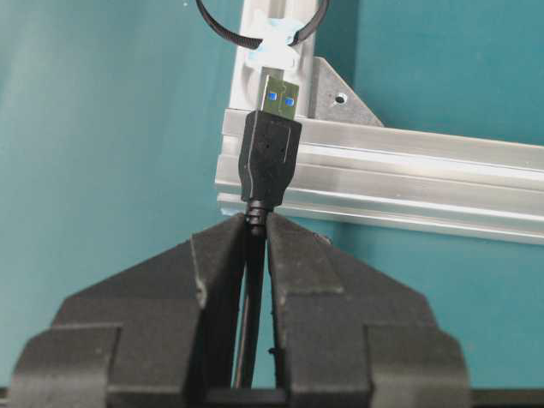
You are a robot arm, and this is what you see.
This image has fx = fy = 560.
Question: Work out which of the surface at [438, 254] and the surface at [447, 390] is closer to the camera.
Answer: The surface at [447, 390]

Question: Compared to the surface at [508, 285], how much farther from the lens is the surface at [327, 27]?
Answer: 3.7 centimeters

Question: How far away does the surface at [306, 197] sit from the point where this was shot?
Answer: 20.0 centimeters

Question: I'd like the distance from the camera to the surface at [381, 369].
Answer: 6.6 centimeters

